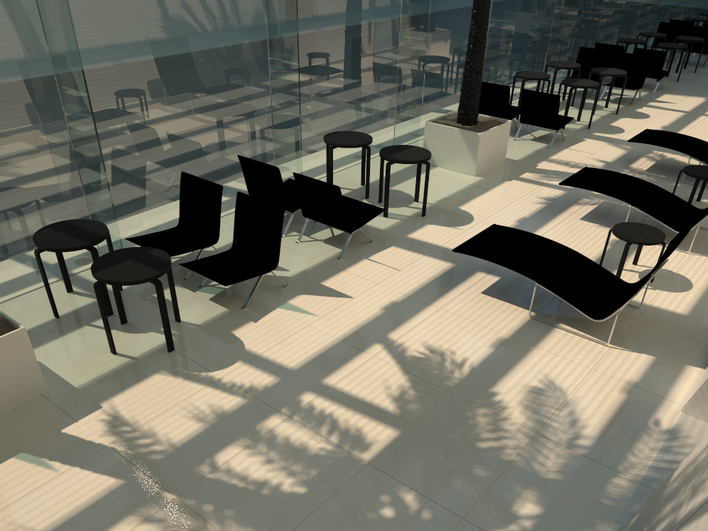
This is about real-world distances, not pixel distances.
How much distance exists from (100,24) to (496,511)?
230 inches

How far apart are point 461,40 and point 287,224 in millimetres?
5839

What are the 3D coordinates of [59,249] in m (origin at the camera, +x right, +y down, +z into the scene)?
(-2.71, -0.14, 5.80)

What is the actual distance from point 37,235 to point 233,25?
3.47 metres

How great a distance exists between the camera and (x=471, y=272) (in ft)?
23.7

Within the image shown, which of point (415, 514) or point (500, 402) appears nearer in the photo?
point (415, 514)

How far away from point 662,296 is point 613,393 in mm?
2053

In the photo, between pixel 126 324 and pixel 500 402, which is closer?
pixel 500 402

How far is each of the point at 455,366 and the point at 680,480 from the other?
114 inches

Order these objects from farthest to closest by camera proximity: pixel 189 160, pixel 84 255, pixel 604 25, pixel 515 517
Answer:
pixel 604 25
pixel 189 160
pixel 84 255
pixel 515 517

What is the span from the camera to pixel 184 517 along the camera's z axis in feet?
12.9

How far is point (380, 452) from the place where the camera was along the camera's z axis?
455 cm

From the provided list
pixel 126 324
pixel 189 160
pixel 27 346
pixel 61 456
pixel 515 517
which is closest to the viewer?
pixel 515 517

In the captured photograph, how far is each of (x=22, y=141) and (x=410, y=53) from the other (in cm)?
617

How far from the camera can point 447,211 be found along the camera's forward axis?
348 inches

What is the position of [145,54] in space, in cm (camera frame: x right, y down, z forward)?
(-219, -218, 704)

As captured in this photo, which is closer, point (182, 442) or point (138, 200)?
point (182, 442)

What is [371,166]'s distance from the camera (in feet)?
34.2

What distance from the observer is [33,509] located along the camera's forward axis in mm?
3987

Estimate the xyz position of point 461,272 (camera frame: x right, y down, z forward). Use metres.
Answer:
(1.23, 0.09, 7.21)

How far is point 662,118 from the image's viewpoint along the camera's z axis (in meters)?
13.4

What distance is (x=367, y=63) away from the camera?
9982mm

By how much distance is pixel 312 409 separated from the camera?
4984mm
